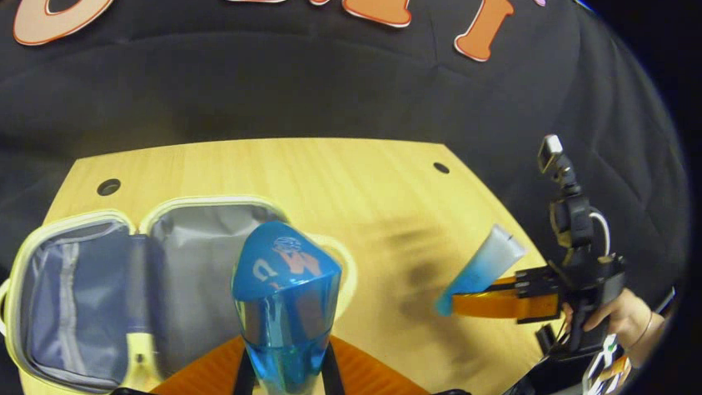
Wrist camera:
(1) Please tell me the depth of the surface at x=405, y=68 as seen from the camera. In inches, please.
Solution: 22.4 inches.
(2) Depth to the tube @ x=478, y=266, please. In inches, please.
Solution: 9.9 inches.
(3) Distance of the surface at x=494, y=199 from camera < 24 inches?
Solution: No.
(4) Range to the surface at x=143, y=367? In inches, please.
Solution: 6.1 inches.
